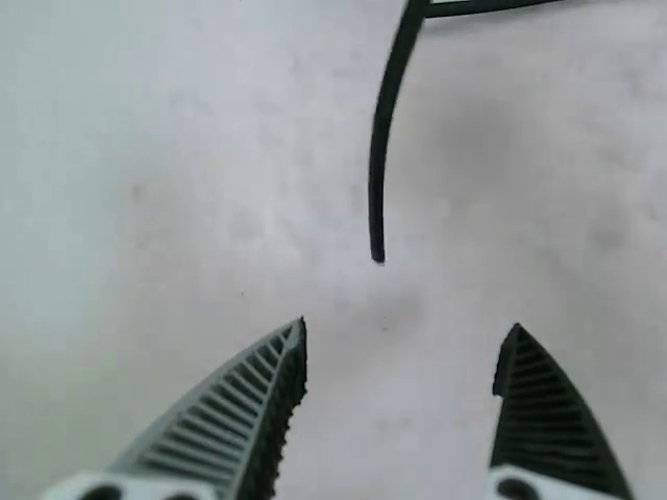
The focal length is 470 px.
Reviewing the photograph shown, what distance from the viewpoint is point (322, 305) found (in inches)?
6.31

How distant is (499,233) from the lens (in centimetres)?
15.0

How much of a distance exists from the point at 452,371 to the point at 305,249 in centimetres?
6.2

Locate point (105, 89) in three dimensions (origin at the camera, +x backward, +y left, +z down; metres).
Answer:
(-0.183, 0.084, -0.060)

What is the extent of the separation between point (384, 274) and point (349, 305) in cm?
1.6

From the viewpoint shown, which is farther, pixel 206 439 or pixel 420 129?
pixel 420 129

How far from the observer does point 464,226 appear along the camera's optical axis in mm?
152

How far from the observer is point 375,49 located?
0.531ft

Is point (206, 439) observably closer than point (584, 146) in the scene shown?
Yes

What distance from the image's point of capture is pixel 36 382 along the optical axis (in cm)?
18.2

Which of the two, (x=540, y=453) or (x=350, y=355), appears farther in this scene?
(x=350, y=355)

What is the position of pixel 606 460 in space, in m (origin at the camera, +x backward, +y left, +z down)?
(-0.084, -0.050, 0.039)

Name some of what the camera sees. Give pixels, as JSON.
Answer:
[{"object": "loose black cable", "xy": [384, 135]}]

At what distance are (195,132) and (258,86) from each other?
0.094ft

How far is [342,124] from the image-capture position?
0.534 feet

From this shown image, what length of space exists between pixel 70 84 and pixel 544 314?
0.628ft

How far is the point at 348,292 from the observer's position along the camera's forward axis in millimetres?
159

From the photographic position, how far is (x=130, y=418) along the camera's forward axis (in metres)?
0.17
